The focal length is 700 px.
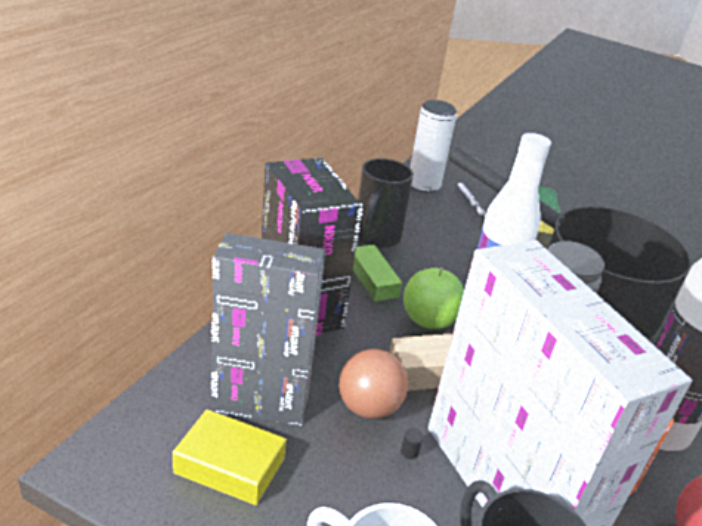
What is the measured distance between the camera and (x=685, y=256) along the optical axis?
844 mm

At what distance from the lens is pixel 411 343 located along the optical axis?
0.73 metres

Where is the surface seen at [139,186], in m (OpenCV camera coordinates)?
(-0.340, -0.123, 1.163)

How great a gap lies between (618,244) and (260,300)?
0.56 metres

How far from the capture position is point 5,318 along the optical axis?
3.323 ft

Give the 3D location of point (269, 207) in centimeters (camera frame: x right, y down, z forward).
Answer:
(-8.6, -5.9, 75.9)

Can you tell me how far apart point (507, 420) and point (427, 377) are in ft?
0.55

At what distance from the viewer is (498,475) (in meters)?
0.58

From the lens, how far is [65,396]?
1194 millimetres

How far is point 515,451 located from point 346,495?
15.6 centimetres

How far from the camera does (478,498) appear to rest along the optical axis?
618 millimetres

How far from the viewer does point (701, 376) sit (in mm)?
635

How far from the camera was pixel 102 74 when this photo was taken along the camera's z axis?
100.6 cm

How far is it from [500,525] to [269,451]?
205 mm

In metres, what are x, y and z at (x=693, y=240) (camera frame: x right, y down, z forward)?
(0.541, -0.036, 1.066)

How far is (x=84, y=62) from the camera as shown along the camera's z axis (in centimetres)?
97.1
